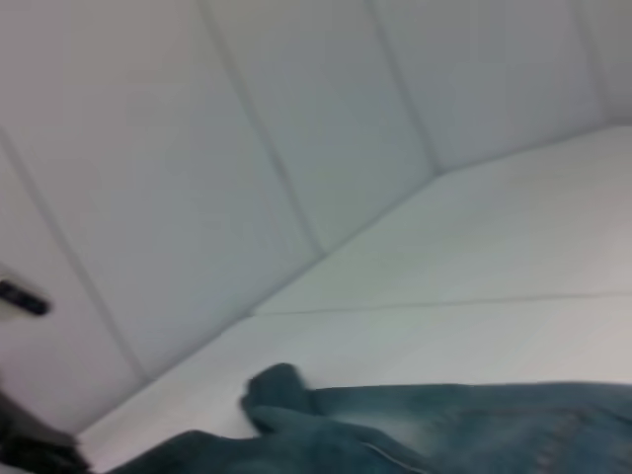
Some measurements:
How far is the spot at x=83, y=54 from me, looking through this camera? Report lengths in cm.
89.7cm
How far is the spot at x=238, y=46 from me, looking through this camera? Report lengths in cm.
104.1cm
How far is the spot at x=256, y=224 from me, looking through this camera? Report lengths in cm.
105.4cm
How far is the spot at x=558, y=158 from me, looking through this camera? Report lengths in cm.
101.4cm
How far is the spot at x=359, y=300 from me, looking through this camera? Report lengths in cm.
81.7cm
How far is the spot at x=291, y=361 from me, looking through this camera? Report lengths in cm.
72.6cm
